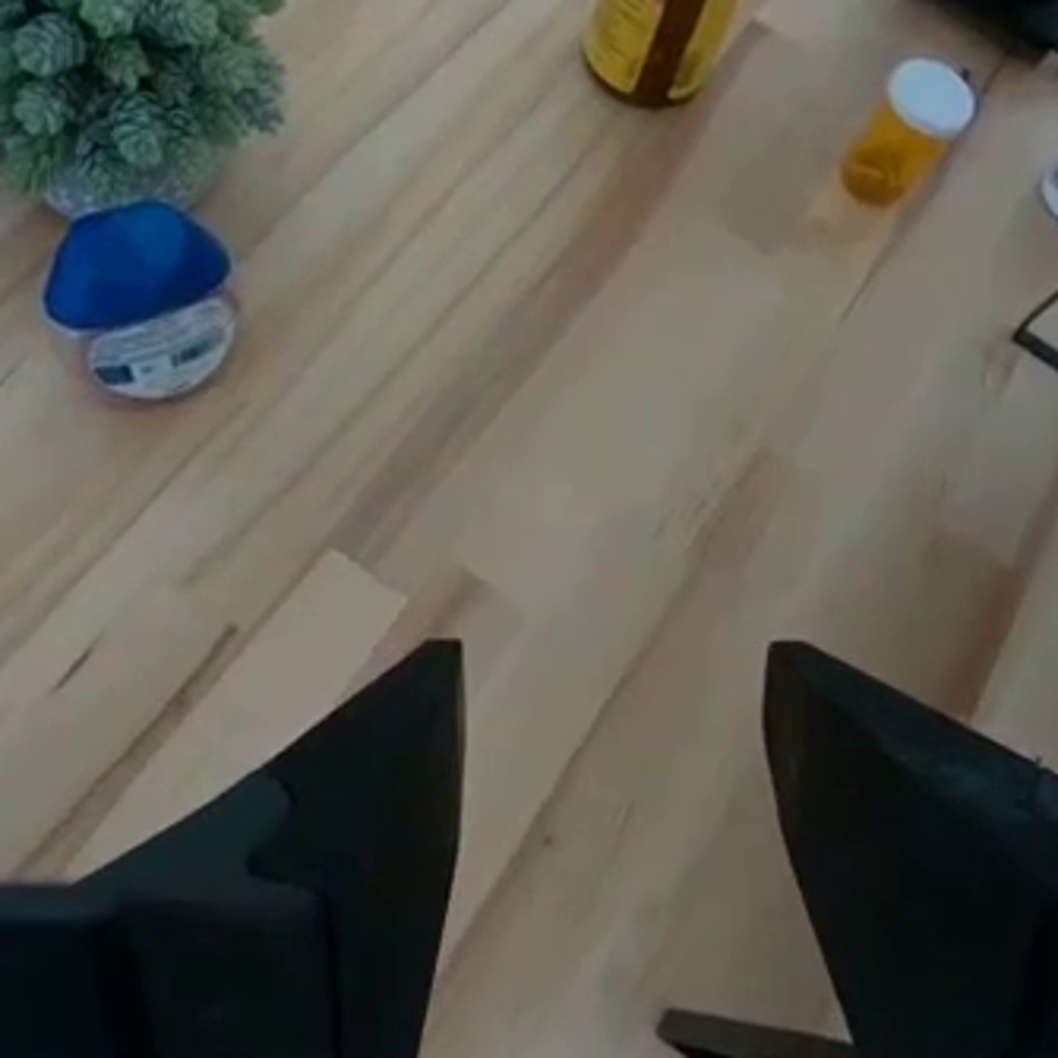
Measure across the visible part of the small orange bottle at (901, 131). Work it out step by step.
Physical size: about 4.0 cm
Endpoints: (876, 114), (939, 156)
Size in pixels = sqrt((939 - 876)^2 + (156 - 114)^2) = 76 px
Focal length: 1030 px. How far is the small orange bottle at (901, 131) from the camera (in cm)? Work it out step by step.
Depth = focal length * physical size / size in pixels = 1030 * 4.0 / 76 = 54.2 cm
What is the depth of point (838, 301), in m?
0.546
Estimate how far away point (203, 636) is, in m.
0.419
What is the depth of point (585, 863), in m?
0.414
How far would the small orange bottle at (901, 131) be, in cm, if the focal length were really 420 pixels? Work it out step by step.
Depth = focal length * physical size / size in pixels = 420 * 4.0 / 76 = 22.1 cm
